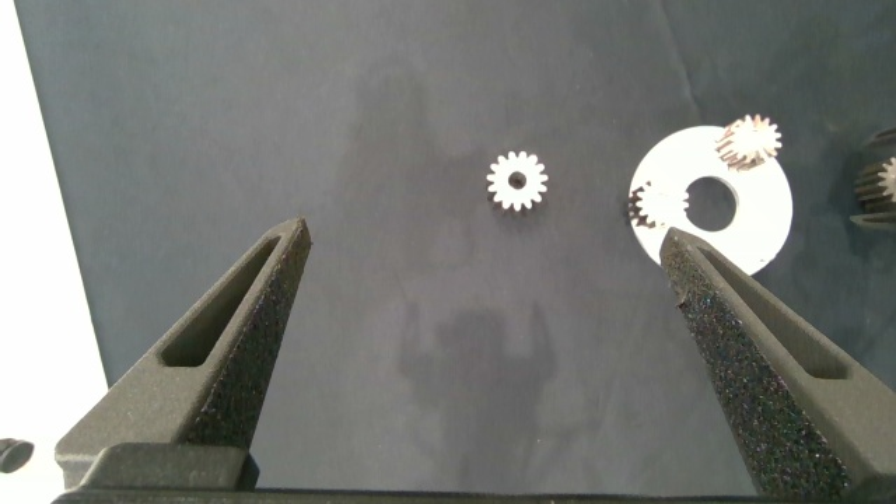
I'm about to grab the smaller gear near (518, 179). How wide is it? Reply in plain English.

Probably around 49 millimetres.

